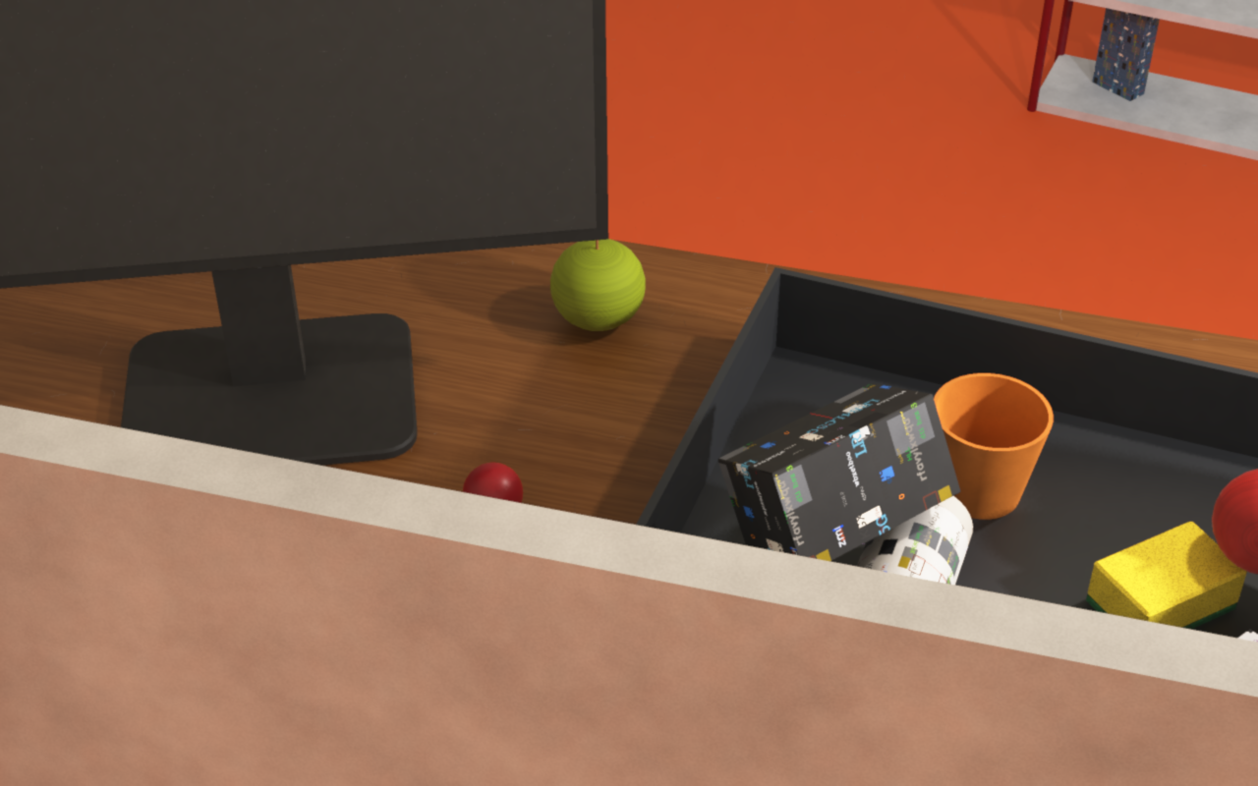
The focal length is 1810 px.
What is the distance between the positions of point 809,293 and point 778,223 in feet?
5.061

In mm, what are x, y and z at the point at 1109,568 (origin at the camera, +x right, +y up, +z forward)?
(317, -116, 1196)

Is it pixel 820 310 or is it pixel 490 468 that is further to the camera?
pixel 820 310

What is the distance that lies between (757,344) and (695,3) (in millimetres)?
2230

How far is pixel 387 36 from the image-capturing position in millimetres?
1205

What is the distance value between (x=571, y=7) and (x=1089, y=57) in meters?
2.316

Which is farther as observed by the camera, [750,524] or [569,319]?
[569,319]

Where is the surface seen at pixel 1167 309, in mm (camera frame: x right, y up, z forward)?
(815, 126, 2740)

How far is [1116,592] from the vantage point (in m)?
1.188

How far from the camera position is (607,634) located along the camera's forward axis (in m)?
0.532

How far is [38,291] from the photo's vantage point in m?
1.499

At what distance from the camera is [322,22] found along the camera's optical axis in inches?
46.91

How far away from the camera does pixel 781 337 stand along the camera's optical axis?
1428mm

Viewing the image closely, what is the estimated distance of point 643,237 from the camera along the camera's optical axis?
2.889m

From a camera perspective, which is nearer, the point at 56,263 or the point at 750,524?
the point at 750,524

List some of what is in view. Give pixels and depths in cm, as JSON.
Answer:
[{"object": "box", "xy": [841, 474], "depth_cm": 113.8}, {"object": "cup", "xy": [993, 424], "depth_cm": 130.6}]

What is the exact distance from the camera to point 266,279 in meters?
1.329

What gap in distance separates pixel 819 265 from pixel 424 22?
1.685 m
